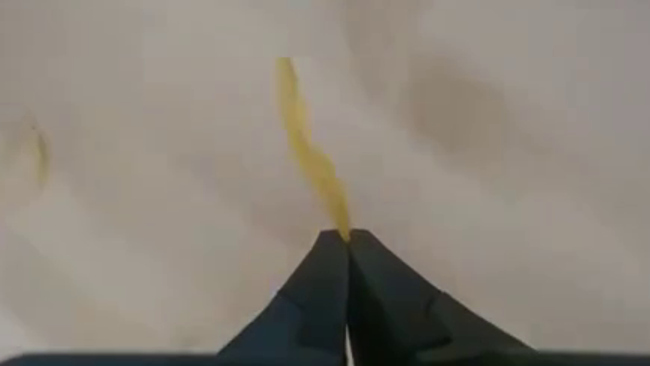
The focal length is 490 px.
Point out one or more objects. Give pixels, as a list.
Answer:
- thin yellow rubber band [306,155]

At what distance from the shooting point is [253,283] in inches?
10.75

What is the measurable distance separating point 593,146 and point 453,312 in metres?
0.224

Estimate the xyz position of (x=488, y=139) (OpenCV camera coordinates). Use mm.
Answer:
(85, -23, 263)

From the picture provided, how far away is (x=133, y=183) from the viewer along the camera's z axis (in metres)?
0.273

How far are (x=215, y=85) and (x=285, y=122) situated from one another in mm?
44

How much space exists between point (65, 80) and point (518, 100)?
0.822 ft

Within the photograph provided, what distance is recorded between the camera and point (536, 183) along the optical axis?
26.3 centimetres

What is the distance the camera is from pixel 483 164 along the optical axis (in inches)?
10.37

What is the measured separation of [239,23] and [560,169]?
0.186m

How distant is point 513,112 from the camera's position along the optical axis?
0.261 metres

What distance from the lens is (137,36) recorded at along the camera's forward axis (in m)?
0.268

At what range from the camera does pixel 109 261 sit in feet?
0.907

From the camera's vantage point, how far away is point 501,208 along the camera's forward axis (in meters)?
0.264

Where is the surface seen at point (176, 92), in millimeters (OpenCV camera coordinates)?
(-83, -51, 269)
